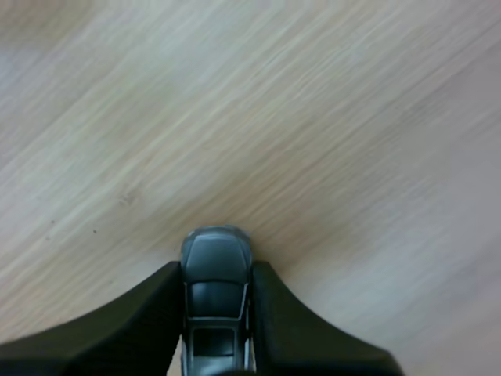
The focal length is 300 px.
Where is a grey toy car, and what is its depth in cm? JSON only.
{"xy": [217, 291], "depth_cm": 10.5}
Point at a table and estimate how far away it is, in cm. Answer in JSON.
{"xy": [313, 117], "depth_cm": 11.7}
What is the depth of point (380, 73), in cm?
11.4
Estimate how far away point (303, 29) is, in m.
0.113
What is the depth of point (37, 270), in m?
0.128
